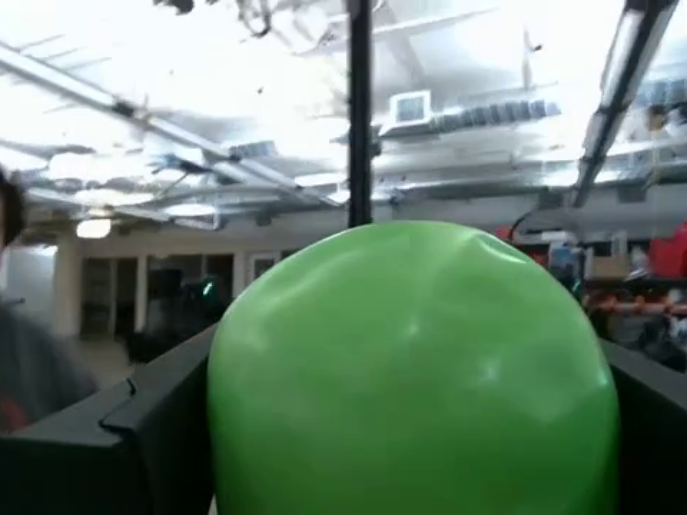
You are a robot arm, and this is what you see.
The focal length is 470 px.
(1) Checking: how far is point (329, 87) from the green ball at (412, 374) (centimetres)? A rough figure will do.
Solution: 328 cm
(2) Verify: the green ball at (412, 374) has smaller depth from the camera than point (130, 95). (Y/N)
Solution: Y
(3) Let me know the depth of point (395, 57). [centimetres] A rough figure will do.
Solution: 278 cm
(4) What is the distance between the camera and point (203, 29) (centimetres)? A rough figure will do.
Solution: 264 cm
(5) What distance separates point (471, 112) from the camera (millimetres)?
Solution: 3126 mm
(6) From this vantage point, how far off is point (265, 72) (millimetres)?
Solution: 2981 mm
